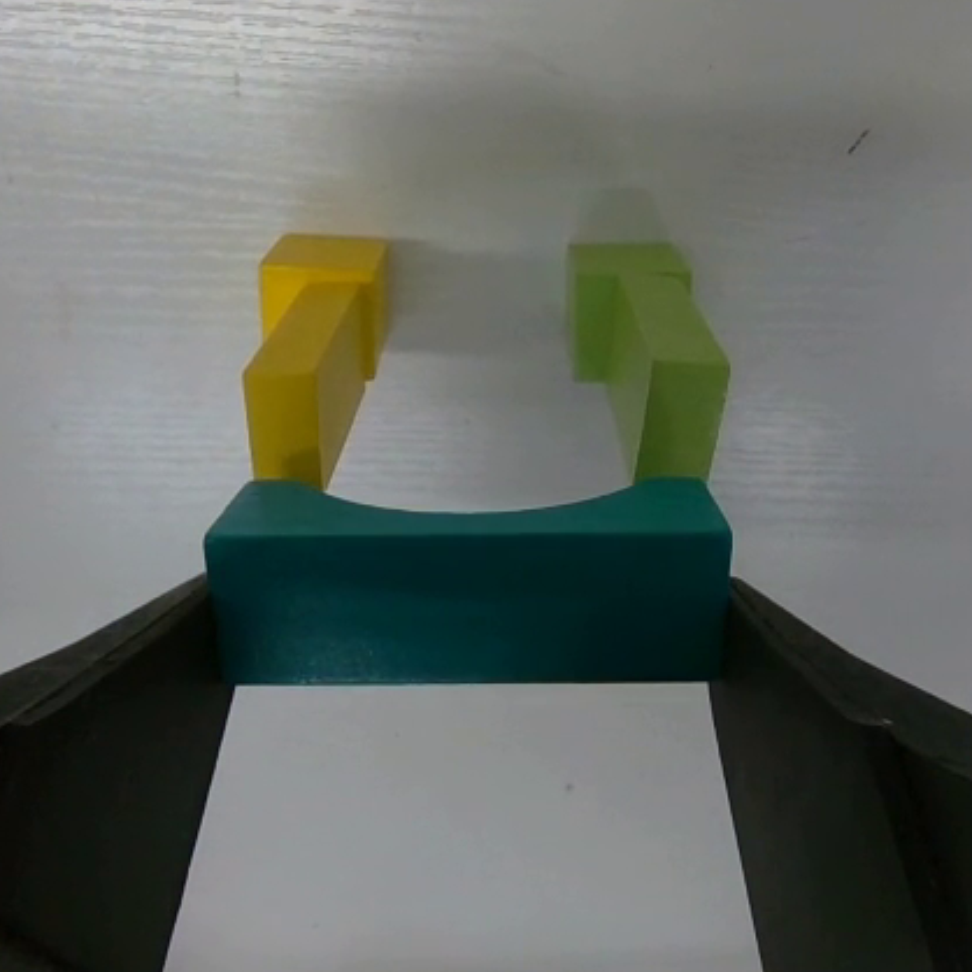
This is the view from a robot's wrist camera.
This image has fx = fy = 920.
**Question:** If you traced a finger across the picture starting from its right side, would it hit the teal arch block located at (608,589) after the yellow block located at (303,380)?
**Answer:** no

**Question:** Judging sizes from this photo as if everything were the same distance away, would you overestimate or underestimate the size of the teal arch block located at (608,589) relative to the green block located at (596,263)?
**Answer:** overestimate

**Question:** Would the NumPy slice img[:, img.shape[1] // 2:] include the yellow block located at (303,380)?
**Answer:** no

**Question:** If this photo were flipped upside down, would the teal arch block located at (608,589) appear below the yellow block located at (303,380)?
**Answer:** no

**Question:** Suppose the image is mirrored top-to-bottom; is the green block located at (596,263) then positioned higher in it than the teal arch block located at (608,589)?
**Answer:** no

